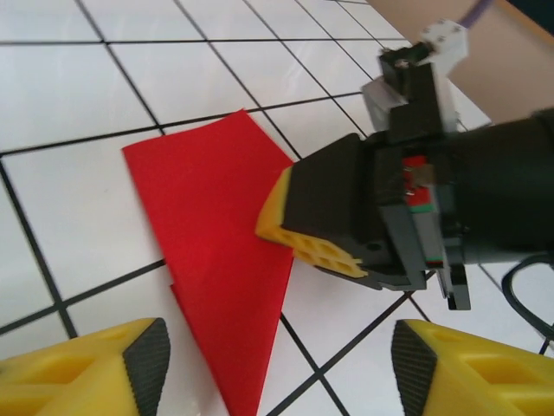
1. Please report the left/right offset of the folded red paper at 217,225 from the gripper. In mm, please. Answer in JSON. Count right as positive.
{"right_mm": -40}
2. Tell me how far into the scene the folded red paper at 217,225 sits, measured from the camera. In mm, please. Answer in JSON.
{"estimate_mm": 222}
